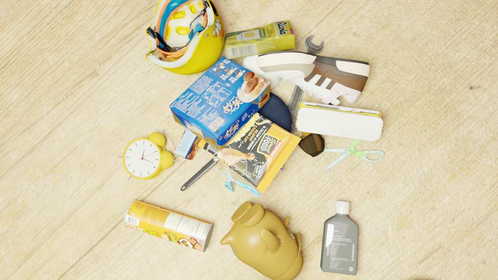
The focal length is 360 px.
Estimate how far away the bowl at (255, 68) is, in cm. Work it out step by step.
Opposite edges: (245, 57), (278, 83)
True span parallel to the image plane ≈ 11.2 cm
Apparent span = √((278 - 245)² + (83 - 57)²) = 42 px
Distance from the camera = focal length · true span / apparent span = 360 · 11.2 / 42 = 96.0 cm
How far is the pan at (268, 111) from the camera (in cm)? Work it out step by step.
Opposite edges: (181, 190), (287, 107)
True span parallel to the image plane ≈ 35.4 cm
Apparent span = √((287 - 181)² + (190 - 107)²) = 135 px
Distance from the camera = focal length · true span / apparent span = 360 · 35.4 / 135 = 94.4 cm
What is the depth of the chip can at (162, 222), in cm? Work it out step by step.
Opposite edges: (126, 212), (210, 238)
True span parallel to the image plane ≈ 22.7 cm
Apparent span = √((210 - 126)² + (238 - 212)²) = 88 px
Distance from the camera = focal length · true span / apparent span = 360 · 22.7 / 88 = 92.9 cm
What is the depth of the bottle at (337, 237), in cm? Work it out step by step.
Opposite edges: (343, 201), (338, 273)
True span parallel to the image plane ≈ 18.0 cm
Apparent span = √((343 - 338)² + (273 - 201)²) = 72 px
Distance from the camera = focal length · true span / apparent span = 360 · 18.0 / 72 = 90.0 cm
